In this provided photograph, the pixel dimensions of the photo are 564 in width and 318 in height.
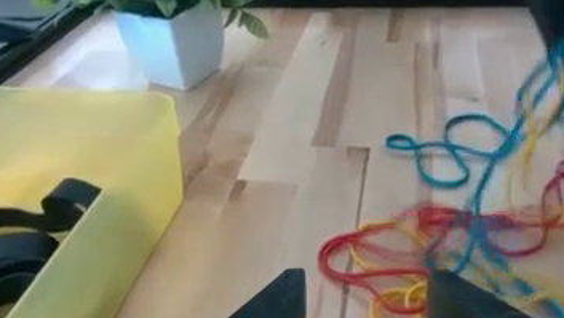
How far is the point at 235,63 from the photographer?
50.1cm

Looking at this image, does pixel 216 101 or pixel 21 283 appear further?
pixel 216 101

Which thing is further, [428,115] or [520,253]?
[428,115]

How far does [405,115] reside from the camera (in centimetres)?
39.5

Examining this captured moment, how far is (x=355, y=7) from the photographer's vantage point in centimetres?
58.5

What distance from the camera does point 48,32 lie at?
57.9 centimetres

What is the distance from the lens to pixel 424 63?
1.522 ft

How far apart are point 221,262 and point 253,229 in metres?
0.031

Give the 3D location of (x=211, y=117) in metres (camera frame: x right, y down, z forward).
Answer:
(-0.056, -0.033, 0.425)

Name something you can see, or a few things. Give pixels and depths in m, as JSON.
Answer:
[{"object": "bin", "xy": [107, 229], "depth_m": 0.254}]

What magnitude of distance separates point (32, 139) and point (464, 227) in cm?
29.0

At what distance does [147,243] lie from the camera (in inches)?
11.69

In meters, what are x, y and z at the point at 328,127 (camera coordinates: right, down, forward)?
(0.036, -0.024, 0.393)

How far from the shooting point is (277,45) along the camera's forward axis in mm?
523

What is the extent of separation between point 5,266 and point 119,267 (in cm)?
6.4

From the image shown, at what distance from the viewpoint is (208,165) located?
14.56 inches

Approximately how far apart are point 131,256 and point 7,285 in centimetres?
6.4

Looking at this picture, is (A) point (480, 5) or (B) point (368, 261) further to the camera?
(A) point (480, 5)
